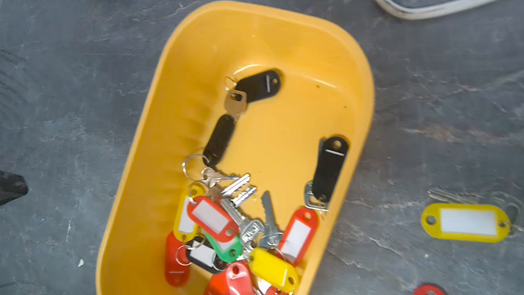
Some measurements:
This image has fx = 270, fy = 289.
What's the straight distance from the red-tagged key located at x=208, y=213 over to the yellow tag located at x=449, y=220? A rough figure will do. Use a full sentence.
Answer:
The actual distance between the red-tagged key located at x=208, y=213 and the yellow tag located at x=449, y=220 is close to 7 in.
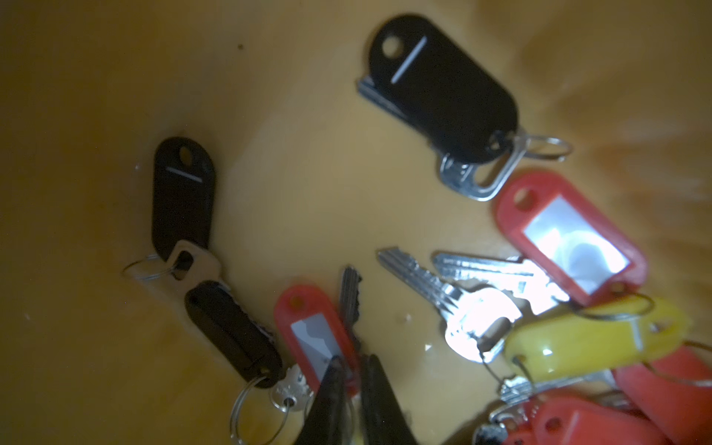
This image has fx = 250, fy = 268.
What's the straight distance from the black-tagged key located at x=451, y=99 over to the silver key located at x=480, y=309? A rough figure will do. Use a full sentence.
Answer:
The actual distance between the black-tagged key located at x=451, y=99 and the silver key located at x=480, y=309 is close to 3 in.
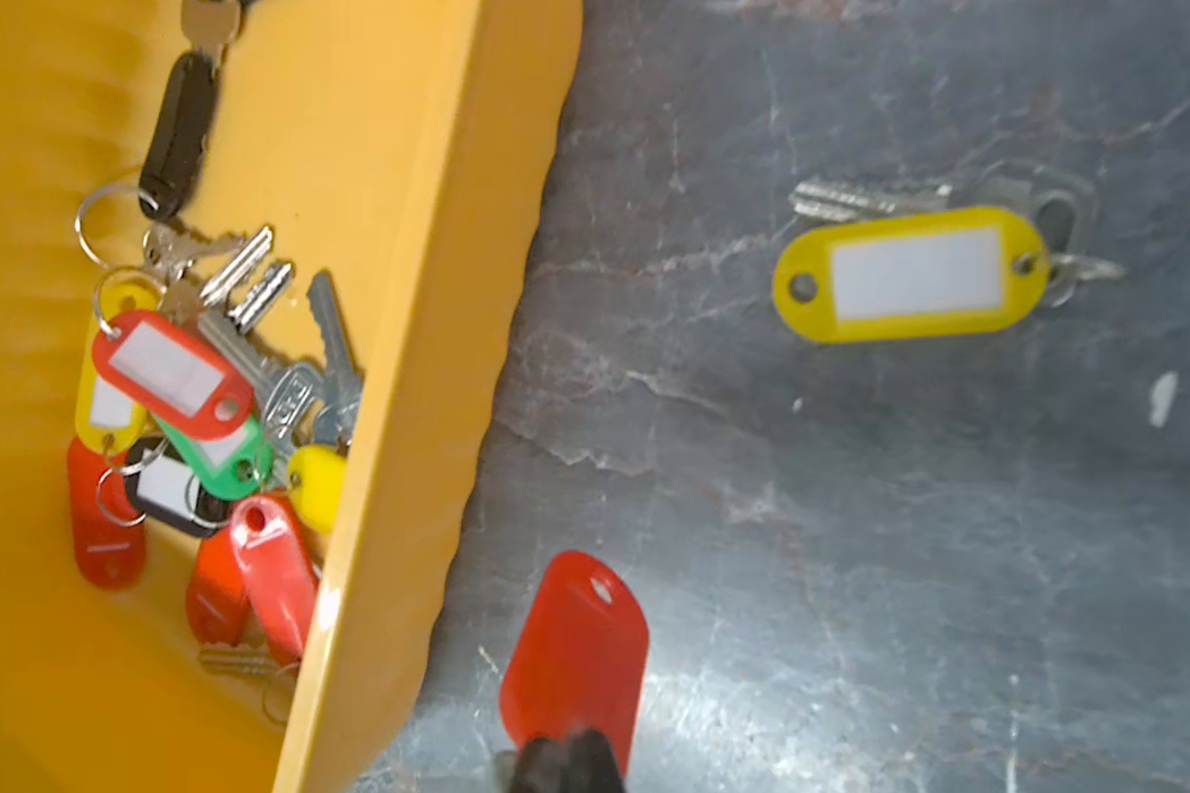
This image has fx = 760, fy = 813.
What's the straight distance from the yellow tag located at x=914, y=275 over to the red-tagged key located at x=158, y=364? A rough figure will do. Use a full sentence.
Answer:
The actual distance between the yellow tag located at x=914, y=275 and the red-tagged key located at x=158, y=364 is close to 8 in.
